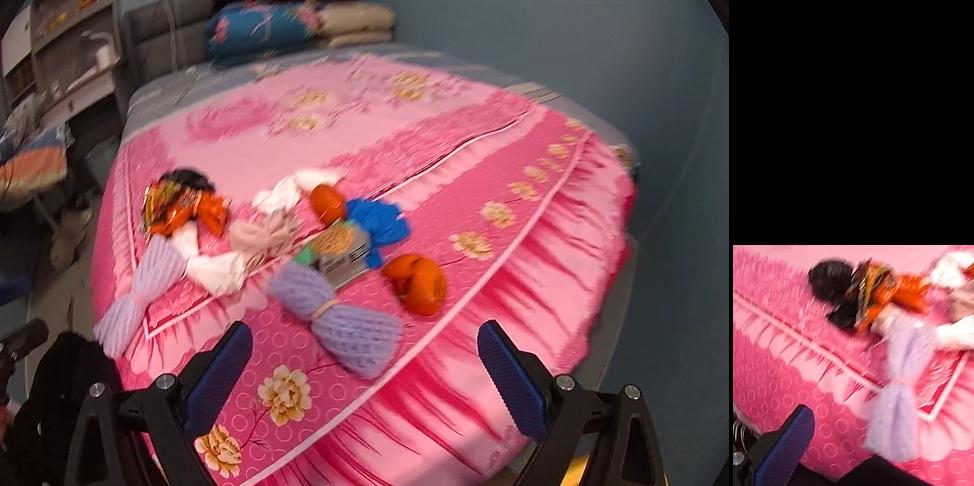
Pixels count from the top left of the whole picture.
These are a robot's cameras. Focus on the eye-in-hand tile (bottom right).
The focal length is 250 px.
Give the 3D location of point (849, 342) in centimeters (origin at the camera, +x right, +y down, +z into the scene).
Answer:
(-0.5, -2.9, 31.7)

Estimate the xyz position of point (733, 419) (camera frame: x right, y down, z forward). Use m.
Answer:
(-0.319, 0.144, 0.589)

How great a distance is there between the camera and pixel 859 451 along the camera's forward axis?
9.38 inches

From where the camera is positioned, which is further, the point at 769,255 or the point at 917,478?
the point at 769,255

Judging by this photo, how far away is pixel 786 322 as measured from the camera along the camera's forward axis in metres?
0.353

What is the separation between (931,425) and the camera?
0.774ft

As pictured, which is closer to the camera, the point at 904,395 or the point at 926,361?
the point at 904,395

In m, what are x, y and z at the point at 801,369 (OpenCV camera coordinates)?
(-0.063, 0.006, 0.301)

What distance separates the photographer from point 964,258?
378mm

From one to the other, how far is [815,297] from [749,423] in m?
0.213

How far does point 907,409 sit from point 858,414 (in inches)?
2.21

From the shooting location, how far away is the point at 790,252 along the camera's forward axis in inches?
19.60

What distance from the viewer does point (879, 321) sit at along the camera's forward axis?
1.012 feet

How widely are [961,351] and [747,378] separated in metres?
0.284

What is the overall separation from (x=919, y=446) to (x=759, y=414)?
0.650ft

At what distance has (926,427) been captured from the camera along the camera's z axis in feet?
0.773

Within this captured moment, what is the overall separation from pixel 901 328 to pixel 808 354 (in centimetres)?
12.0

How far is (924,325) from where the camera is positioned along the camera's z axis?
271 millimetres

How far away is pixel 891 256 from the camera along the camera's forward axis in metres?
0.444

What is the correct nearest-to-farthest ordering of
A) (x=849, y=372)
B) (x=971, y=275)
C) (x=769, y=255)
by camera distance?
1. (x=849, y=372)
2. (x=971, y=275)
3. (x=769, y=255)

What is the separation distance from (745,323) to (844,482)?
287 millimetres

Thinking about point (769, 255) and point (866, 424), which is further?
point (769, 255)

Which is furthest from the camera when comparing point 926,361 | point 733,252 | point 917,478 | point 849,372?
point 733,252
